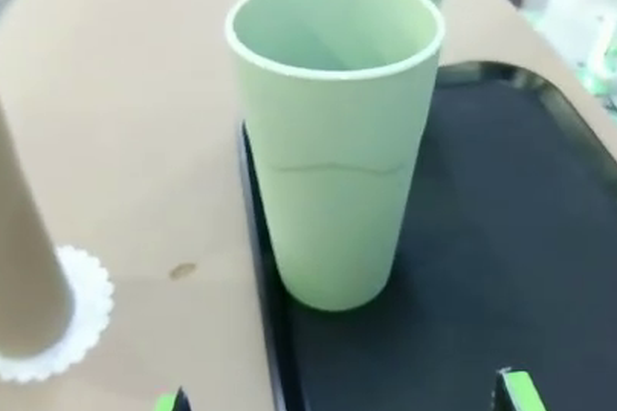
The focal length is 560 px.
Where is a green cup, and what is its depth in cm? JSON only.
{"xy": [335, 49], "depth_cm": 25.6}
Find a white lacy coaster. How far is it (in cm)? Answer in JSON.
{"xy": [90, 284], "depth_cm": 32.4}
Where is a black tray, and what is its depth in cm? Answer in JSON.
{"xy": [535, 263], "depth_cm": 32.4}
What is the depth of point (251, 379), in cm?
28.1
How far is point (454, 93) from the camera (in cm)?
44.2
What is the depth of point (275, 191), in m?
0.244
